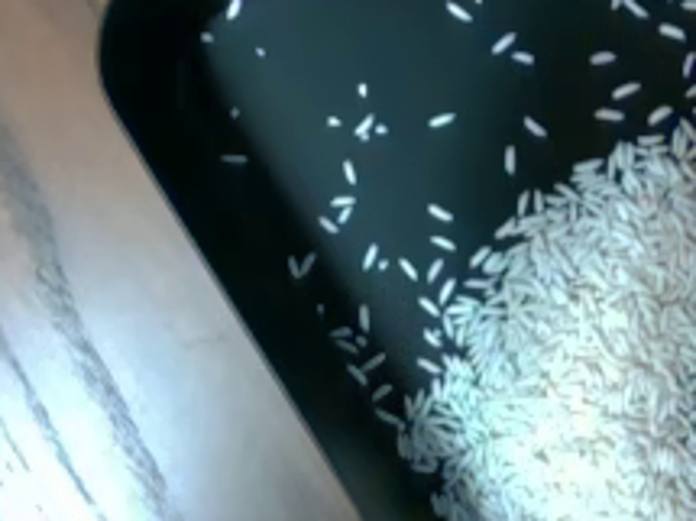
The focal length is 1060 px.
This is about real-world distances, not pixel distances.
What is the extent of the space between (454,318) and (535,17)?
0.076 m

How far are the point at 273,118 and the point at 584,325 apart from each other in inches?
3.63

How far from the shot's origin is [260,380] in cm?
27.2

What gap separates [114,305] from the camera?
272 millimetres

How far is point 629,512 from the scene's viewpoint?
10.37 inches

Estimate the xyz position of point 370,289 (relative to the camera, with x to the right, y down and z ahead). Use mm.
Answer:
(5, 7, 264)

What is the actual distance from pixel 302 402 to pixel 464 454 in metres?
0.047

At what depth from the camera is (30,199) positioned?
27.0 centimetres

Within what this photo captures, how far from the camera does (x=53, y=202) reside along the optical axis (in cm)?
27.0

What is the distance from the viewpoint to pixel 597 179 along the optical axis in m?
0.258

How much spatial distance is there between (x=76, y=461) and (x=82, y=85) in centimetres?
9.8

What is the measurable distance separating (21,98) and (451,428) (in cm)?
13.9

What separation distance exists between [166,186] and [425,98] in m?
0.068

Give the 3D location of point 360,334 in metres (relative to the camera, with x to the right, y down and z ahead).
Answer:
(0.003, 0.019, 0.265)

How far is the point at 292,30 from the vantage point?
260 mm

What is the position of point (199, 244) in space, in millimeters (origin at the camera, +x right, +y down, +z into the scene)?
(-34, -4, 239)

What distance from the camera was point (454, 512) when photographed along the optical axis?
267 millimetres

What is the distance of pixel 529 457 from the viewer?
264 mm
